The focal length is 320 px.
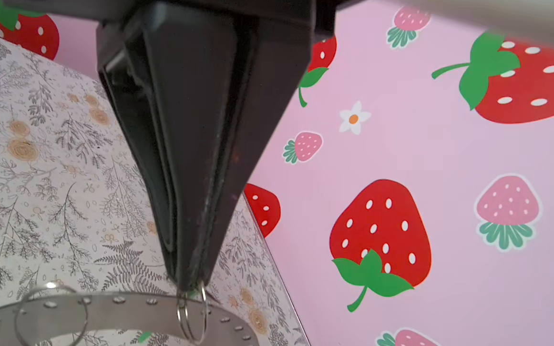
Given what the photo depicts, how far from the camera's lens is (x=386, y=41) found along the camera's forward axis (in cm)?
69.3

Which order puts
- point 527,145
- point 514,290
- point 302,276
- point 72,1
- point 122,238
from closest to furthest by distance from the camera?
point 72,1, point 122,238, point 514,290, point 527,145, point 302,276

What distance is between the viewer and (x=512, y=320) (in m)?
0.490

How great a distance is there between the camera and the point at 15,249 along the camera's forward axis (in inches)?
11.69

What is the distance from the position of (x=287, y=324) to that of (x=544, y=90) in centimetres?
49.8

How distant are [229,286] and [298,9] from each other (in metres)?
0.500

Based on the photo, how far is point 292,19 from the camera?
3.32 inches

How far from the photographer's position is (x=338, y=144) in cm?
70.0

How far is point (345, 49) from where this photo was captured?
0.744 meters

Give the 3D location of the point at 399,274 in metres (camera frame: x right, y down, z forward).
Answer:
(0.194, 0.159, 0.576)

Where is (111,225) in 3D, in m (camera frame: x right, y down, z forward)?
(-0.236, 0.070, 0.416)

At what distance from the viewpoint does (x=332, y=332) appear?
0.610m

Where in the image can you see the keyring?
[87, 316]

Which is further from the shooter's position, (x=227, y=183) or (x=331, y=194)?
(x=331, y=194)

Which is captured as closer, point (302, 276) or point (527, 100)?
point (527, 100)

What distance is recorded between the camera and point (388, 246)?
23.47 inches

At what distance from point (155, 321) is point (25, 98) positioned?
0.505m

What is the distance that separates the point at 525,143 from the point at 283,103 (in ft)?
1.813
